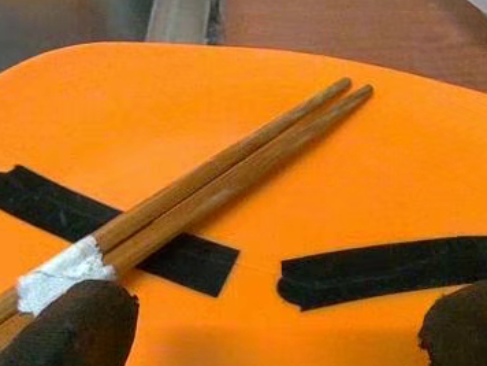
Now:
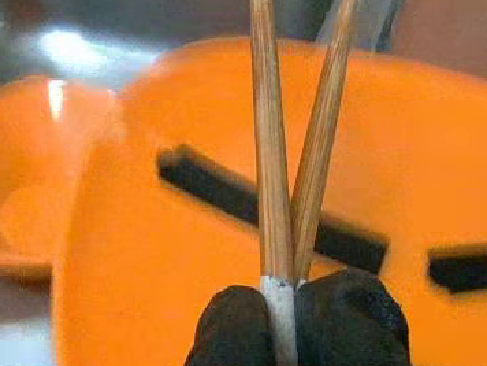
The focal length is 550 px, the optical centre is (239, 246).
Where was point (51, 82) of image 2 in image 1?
out of view
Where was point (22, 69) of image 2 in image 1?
out of view
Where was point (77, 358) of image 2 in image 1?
out of view
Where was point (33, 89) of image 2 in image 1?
out of view
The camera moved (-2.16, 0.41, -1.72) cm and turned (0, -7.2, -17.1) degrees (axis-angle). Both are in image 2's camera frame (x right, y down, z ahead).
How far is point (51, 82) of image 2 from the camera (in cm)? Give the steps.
Match in image 1: out of view, so can't triangulate
Depth by eye ~ 43.9 cm
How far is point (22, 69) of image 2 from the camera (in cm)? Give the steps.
Match in image 1: out of view, so can't triangulate
Depth by eye ~ 49.3 cm
